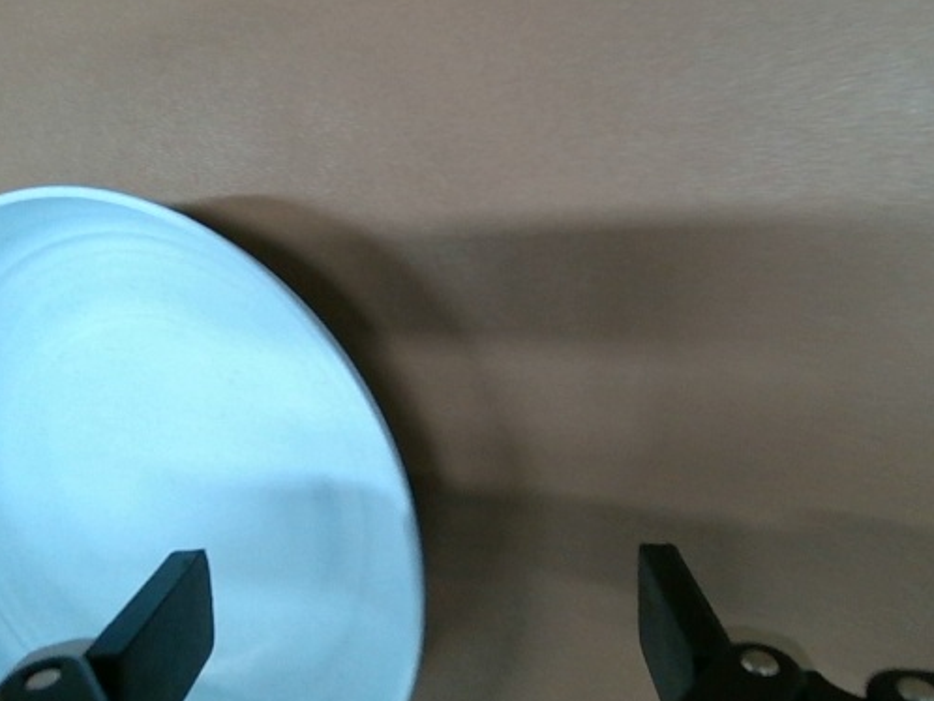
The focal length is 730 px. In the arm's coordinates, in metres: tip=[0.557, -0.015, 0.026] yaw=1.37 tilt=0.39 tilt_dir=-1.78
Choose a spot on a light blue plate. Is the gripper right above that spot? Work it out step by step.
Light blue plate: at (104, 396)
Going straight down, the gripper lands at: (479, 506)
Error right in the image ≈ -0.129 m
Error up in the image ≈ 0.021 m
Image right, in the arm's axes = (cos(yaw), sin(yaw)) = (cos(1.37), sin(1.37)) = (0.199, 0.980)
Image up, in the arm's axes = (-sin(yaw), cos(yaw)) = (-0.980, 0.199)
Move = error right × image right + error up × image up = -0.129 × (0.199, 0.980) + 0.021 × (-0.980, 0.199) = (-0.046, -0.122) m
New position = tip + move = (0.557, -0.015) + (-0.046, -0.122) = (0.511, -0.137) m
Length of the move = √((-0.046)² + (-0.122)²) = 0.130 m
Lined up (within 0.02 m)? 0.130 ≥ 0.02, so no
